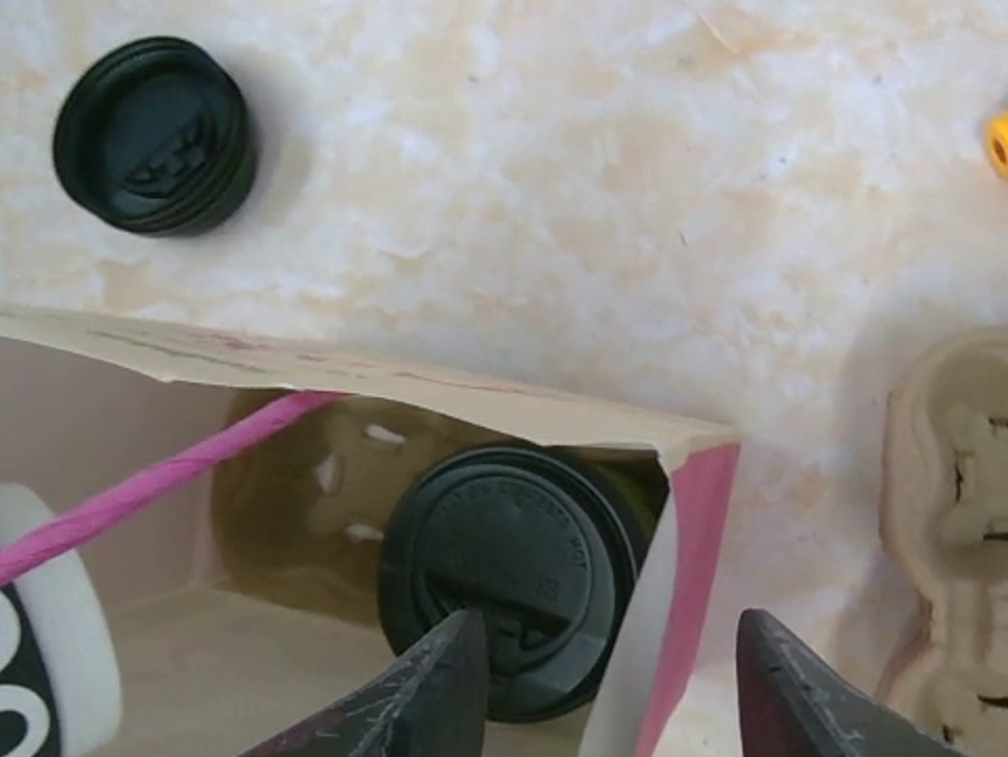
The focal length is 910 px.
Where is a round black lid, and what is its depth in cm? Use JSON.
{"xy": [151, 147], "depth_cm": 43.1}
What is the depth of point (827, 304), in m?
0.402
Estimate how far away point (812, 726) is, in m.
0.095
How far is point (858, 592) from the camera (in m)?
0.394
